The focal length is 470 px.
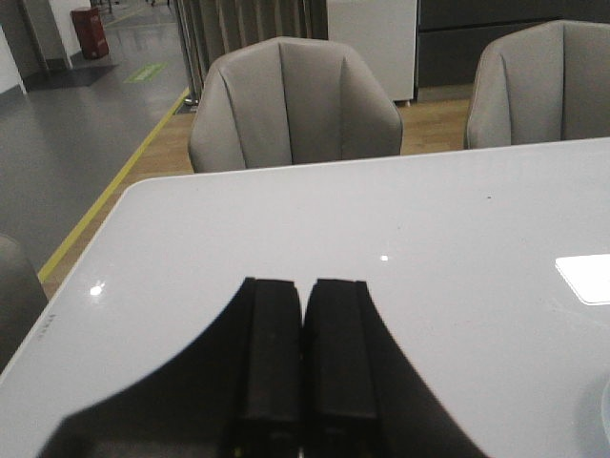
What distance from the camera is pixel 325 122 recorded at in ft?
3.712

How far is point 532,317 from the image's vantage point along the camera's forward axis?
0.507 meters

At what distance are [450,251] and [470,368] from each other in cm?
19.4

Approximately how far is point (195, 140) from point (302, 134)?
0.270 meters

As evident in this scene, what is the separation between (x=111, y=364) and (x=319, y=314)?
1.575 feet

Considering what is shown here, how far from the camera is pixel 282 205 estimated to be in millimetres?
769

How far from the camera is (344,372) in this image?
81 millimetres

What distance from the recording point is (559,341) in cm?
47.7

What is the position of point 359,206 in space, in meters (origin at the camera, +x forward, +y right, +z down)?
(0.744, 0.086, -0.002)

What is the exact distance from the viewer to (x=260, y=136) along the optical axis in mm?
1135

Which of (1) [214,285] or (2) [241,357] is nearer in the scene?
(2) [241,357]

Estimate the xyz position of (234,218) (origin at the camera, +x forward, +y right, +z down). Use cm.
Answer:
(74.4, -11.3, 1.8)

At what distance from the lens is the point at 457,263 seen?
59.8cm

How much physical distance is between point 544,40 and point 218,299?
35.55 inches

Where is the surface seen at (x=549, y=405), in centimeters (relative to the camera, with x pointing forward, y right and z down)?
(41.5, 21.5, 17.4)

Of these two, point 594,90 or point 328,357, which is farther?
point 594,90

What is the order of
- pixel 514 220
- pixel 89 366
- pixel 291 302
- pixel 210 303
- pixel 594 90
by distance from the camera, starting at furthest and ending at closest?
pixel 594 90 > pixel 514 220 > pixel 210 303 > pixel 89 366 > pixel 291 302

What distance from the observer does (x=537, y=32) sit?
102.9 cm

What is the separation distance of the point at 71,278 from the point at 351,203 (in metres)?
0.421

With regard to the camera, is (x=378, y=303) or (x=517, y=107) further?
(x=517, y=107)

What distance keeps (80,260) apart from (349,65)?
72.8 cm

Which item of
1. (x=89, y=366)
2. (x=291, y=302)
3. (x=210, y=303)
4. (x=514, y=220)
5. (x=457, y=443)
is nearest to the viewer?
(x=457, y=443)

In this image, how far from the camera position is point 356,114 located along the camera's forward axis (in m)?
1.089
